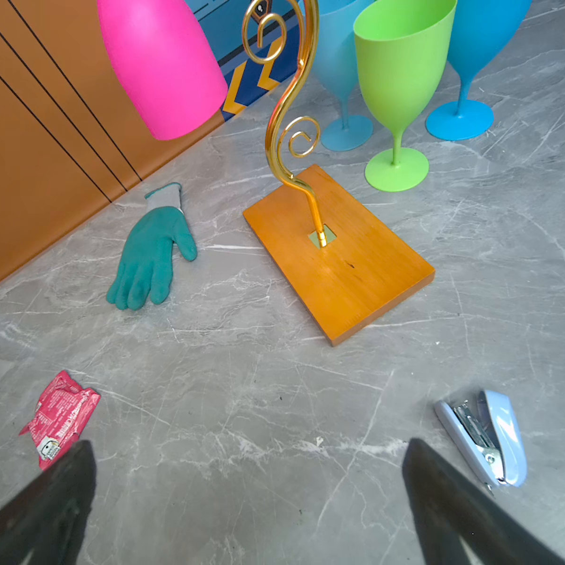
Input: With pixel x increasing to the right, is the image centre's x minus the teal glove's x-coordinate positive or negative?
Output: positive
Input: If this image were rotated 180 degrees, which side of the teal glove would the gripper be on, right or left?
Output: left
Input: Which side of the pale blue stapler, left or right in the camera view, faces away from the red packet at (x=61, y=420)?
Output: right
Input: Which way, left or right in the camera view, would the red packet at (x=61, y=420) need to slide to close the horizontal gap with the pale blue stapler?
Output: right
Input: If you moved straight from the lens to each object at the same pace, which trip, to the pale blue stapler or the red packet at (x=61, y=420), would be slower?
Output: the red packet
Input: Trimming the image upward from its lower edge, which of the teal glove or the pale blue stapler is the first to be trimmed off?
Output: the pale blue stapler
